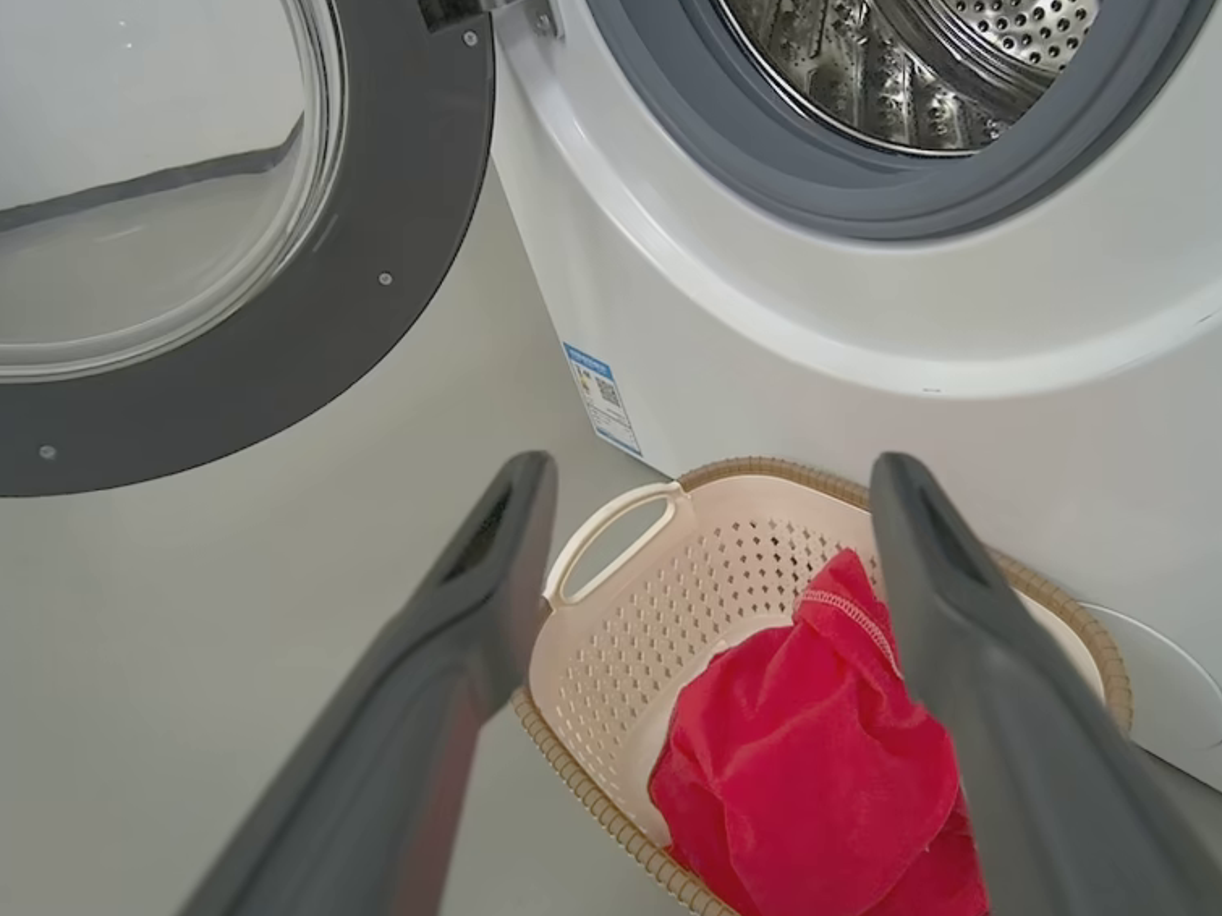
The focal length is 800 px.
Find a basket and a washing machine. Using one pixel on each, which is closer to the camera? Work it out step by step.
Basket: pixel (763, 515), depth ~ 54.0 cm
Washing machine: pixel (1086, 118), depth ~ 29.6 cm
Depths: 29.6 < 54.0
Answer: washing machine
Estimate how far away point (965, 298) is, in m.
0.383
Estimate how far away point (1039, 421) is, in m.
0.366
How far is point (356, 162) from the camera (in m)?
0.455
